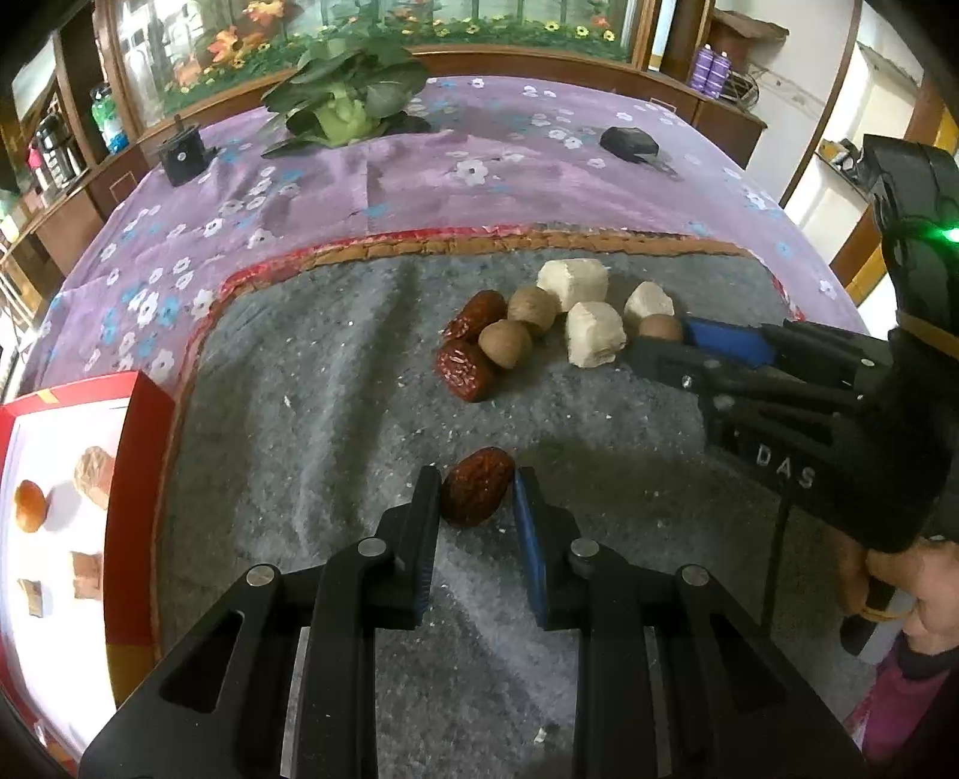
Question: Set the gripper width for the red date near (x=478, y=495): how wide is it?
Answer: 2.0 cm

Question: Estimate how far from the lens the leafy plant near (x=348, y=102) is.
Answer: 23.9 cm

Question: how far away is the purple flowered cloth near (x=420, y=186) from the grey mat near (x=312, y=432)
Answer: 19.0 cm

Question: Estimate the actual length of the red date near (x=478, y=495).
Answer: 3.0 cm

